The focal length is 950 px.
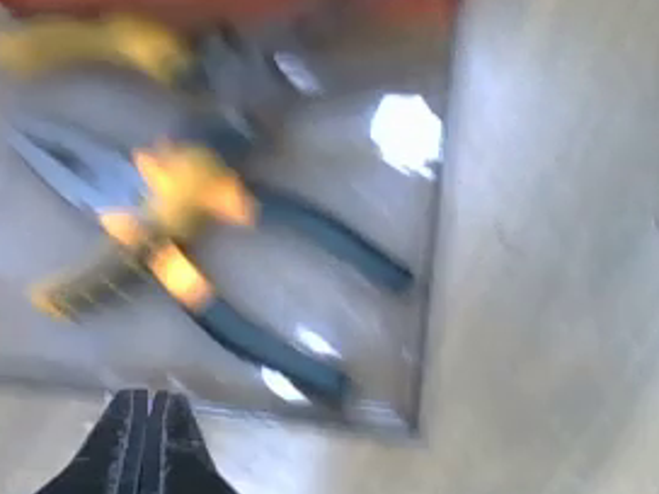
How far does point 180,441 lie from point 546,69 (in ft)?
0.77

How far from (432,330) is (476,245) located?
0.03 metres

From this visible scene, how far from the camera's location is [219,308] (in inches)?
12.10

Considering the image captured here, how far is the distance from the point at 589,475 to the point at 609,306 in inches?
2.08

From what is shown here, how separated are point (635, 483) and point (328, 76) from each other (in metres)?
0.16

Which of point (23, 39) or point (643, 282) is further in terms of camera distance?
point (23, 39)

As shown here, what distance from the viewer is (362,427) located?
1.015 ft

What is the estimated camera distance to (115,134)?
327mm

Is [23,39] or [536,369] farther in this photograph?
[23,39]

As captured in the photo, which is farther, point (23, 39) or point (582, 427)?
point (23, 39)

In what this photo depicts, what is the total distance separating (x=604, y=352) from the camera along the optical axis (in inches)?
12.12

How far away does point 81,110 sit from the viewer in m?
0.33

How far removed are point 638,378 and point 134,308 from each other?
16.3cm

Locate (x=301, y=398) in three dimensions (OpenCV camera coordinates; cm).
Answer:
(-1.0, 5.0, 31.1)

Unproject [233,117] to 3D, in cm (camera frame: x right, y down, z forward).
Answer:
(-3.3, -4.4, 32.4)

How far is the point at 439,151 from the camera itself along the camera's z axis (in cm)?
31.9

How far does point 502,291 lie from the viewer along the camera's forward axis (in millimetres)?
312

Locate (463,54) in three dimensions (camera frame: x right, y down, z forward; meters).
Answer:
(0.043, -0.062, 0.322)

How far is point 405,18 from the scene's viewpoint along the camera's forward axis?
325 mm

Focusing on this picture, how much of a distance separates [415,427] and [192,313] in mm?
81

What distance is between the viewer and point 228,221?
0.32 m
